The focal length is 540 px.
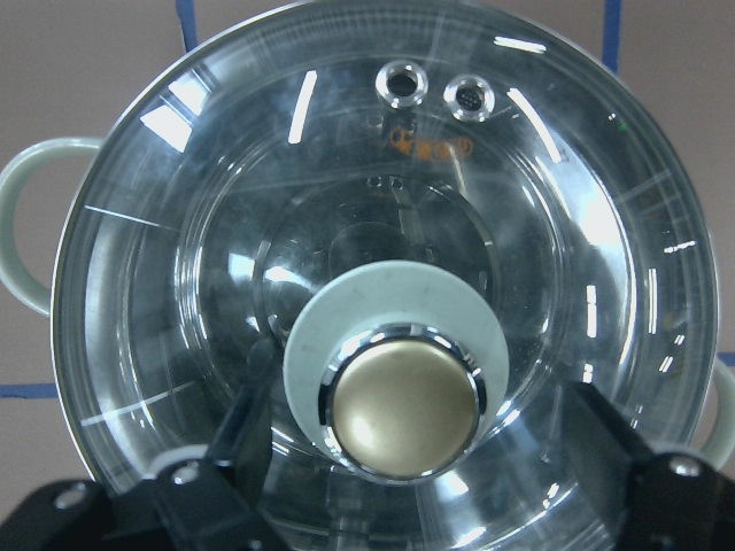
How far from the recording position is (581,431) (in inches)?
5.18

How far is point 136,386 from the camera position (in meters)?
0.203

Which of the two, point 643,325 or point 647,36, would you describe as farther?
point 647,36

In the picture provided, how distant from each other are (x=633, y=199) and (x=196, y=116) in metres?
0.152

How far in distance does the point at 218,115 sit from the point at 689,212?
163mm

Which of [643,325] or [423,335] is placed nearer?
[423,335]

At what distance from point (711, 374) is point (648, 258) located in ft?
0.155

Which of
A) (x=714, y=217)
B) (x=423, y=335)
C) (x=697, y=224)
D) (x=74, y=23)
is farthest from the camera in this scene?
(x=714, y=217)

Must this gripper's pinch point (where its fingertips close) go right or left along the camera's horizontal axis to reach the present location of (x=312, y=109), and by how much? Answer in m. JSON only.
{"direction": "left", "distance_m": 0.034}

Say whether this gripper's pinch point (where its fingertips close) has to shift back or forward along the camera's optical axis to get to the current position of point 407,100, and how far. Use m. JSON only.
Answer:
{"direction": "forward", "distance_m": 0.028}

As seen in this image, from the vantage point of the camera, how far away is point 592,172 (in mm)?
188

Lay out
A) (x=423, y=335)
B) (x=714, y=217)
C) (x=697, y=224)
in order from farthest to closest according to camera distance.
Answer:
(x=714, y=217) → (x=697, y=224) → (x=423, y=335)

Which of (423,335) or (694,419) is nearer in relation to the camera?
(423,335)

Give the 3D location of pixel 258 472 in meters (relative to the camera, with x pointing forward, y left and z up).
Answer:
(0.130, 0.029, -0.048)

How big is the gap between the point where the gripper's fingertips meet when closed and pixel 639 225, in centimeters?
10.2

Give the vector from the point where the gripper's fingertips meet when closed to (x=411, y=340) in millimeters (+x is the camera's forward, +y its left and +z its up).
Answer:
(-21, 3, 21)

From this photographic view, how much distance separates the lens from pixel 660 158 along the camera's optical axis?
0.578 feet

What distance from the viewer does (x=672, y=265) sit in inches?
7.36

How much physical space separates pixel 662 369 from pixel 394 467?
0.379 ft

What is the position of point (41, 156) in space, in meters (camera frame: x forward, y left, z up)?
(0.189, 0.118, 0.041)

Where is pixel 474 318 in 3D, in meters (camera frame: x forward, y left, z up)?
(0.155, -0.028, -0.013)

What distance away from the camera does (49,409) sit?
1.116ft

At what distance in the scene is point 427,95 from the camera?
0.610ft

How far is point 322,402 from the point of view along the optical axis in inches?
5.53

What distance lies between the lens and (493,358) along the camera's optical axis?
15.8cm

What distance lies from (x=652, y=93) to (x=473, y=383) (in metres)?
0.258
